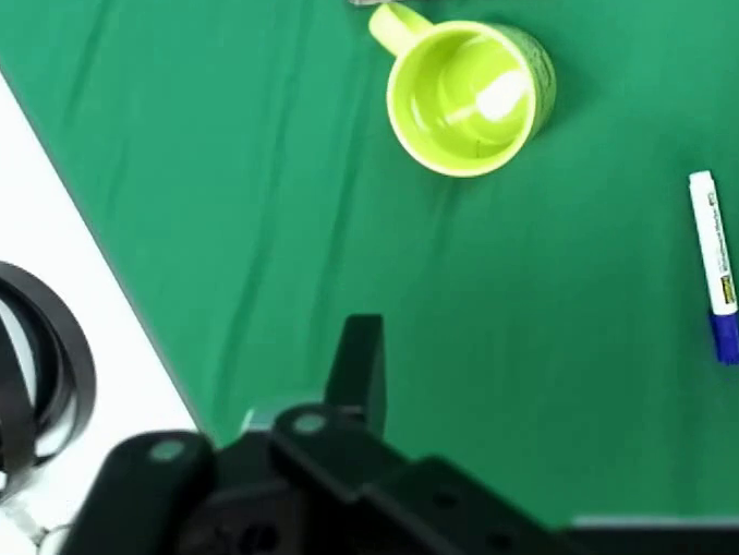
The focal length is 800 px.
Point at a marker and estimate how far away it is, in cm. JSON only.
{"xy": [718, 265], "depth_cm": 51.4}
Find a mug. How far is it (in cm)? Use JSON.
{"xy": [465, 97], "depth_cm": 53.5}
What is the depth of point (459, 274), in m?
0.58
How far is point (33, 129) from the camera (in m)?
0.64
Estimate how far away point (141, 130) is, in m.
0.62
